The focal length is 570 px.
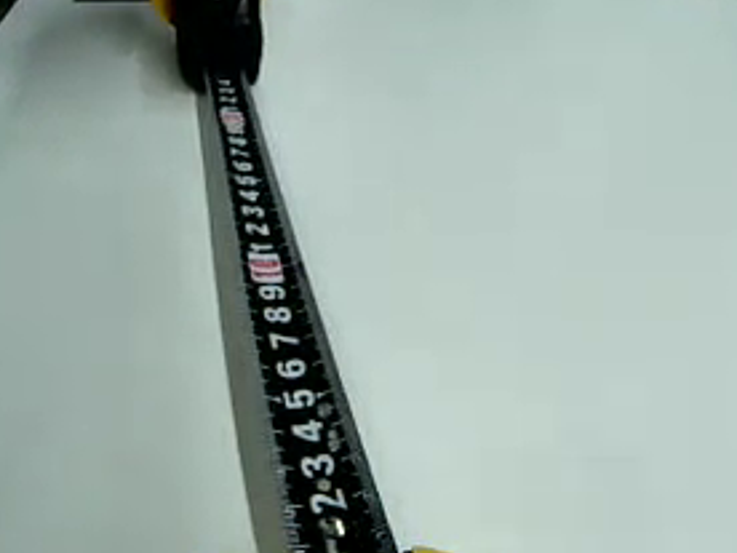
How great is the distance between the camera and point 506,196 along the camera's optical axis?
0.247 m

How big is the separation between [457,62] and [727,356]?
246mm

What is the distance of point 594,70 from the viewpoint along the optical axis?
36.3 centimetres

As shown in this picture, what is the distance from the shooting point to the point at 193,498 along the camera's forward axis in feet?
0.457

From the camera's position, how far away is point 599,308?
20.2 centimetres

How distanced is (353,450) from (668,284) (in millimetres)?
156

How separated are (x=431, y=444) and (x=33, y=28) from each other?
0.440 m

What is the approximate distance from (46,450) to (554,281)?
186 mm

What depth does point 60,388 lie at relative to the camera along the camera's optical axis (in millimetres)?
159

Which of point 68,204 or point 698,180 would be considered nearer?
point 68,204

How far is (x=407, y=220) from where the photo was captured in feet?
0.756

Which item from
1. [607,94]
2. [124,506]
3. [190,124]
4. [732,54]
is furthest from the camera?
[732,54]

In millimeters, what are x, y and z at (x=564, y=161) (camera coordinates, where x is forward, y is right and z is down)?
(272, 100, -58)

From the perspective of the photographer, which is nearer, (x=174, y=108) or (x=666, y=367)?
(x=666, y=367)

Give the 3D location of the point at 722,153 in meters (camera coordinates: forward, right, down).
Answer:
(0.301, 0.224, -0.077)

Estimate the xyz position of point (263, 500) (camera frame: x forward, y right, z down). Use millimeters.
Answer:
(141, -28, 60)

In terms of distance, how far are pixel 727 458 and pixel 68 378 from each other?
220mm

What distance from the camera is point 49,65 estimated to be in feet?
1.053

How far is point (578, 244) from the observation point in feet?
0.743

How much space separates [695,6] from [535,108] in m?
0.463

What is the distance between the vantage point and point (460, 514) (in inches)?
5.68

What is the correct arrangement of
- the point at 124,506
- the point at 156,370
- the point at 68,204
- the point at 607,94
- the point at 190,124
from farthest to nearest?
the point at 607,94
the point at 190,124
the point at 68,204
the point at 156,370
the point at 124,506

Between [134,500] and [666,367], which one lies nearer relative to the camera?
[134,500]
